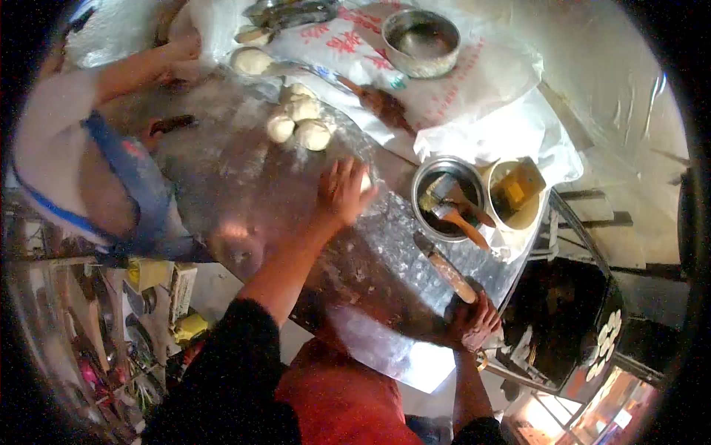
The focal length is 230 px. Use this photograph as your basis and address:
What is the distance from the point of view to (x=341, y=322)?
0.474m

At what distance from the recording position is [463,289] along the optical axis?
43.7cm

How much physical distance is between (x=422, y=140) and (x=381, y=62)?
0.201 m

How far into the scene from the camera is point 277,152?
0.494 meters

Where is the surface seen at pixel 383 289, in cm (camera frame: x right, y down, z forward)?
(7.3, 13.6, 47.4)

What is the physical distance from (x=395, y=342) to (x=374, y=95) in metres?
0.550

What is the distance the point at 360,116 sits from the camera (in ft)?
1.521

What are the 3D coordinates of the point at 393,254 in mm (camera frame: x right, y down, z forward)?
(92, 62, 477)

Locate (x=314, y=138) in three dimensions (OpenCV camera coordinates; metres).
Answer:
(-0.074, -0.186, 0.453)

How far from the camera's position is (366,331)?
471 mm

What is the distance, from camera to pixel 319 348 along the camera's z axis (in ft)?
1.555

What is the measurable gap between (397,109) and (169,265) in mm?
1279

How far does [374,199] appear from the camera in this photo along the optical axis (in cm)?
47.7

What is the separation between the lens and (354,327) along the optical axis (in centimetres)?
47.4

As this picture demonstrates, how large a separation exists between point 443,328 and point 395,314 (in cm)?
12.4

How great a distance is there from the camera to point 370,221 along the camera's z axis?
0.478m
